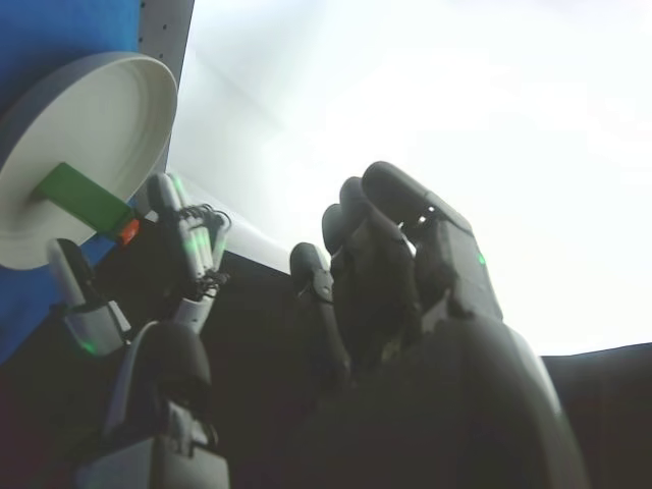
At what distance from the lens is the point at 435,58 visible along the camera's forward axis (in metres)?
0.312

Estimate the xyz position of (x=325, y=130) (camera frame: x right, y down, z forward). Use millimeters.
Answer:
(-27, -151, 390)

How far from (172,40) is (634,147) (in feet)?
1.519

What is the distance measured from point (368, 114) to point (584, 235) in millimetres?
313

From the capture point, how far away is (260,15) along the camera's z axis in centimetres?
31.2

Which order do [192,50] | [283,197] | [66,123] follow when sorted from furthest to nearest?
[283,197] > [192,50] > [66,123]

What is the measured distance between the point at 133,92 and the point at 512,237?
17.95 inches

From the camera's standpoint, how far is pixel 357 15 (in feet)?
0.981

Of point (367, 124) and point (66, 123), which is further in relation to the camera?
point (367, 124)

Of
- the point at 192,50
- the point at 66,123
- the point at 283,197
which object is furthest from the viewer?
the point at 283,197

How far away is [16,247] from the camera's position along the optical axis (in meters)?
0.254

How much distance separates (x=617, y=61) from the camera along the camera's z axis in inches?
11.27

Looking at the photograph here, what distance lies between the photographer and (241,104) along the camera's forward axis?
384 mm

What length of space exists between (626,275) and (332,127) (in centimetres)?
44.5

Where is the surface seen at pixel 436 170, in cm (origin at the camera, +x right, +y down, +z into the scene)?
(10.4, -10.7, 39.9)

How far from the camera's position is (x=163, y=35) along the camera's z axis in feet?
0.963

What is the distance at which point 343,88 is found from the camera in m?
0.349

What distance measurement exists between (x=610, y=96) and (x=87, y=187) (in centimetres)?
46.4

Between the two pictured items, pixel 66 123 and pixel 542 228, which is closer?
pixel 66 123

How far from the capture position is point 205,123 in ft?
1.356

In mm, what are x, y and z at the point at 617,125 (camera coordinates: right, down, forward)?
(264, -132, 324)

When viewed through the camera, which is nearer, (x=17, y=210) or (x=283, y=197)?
(x=17, y=210)
